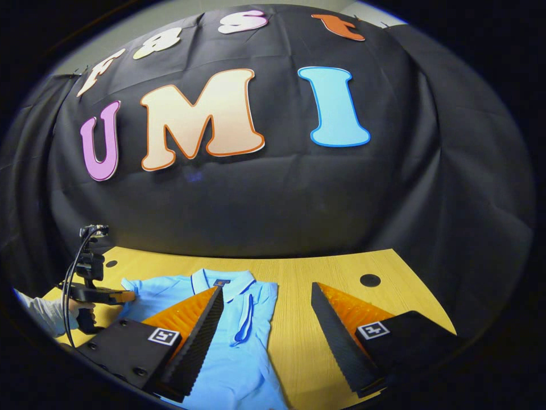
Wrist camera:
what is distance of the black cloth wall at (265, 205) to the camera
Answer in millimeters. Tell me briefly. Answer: Roughly 472 millimeters.
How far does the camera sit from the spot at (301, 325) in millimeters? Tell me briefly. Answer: Estimated at 271 millimeters.
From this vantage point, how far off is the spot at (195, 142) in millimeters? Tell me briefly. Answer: 414 millimeters, roughly.
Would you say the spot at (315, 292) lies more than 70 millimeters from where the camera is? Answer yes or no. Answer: yes
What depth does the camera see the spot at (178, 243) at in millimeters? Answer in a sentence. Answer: Its depth is about 519 millimeters.
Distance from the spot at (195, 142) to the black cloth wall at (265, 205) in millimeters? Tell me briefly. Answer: ~264 millimeters
